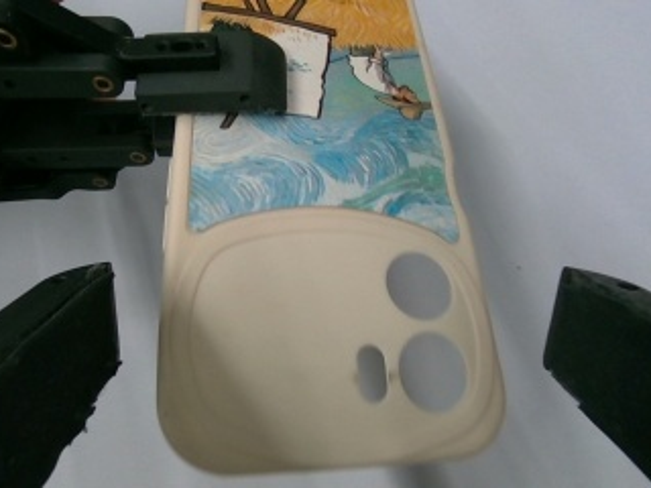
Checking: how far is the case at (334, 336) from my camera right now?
Approximately 10.3 cm

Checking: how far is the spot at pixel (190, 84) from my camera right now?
Approximately 11.4 cm

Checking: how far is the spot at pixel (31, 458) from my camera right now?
Approximately 5.9 cm

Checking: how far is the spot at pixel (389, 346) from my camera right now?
Approximately 10.5 cm

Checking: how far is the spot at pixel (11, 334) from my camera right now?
Approximately 5.8 cm

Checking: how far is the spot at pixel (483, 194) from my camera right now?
Approximately 20.6 cm

